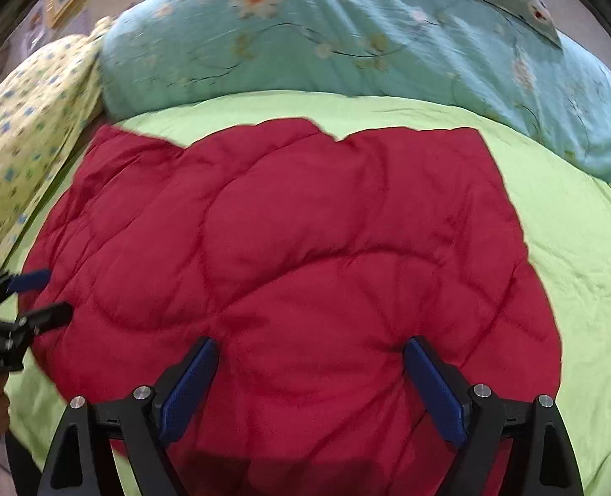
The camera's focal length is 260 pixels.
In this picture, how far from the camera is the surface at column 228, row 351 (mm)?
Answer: Somewhere near 104 millimetres.
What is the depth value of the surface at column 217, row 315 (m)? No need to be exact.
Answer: Close to 0.11 metres.
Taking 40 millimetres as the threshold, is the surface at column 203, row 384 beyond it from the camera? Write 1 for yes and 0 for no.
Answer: 1
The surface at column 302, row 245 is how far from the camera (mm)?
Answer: Around 118 millimetres.
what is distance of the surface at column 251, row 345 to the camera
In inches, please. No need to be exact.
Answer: Its depth is about 4 inches.
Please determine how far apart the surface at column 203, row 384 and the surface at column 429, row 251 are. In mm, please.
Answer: Estimated: 121 millimetres.
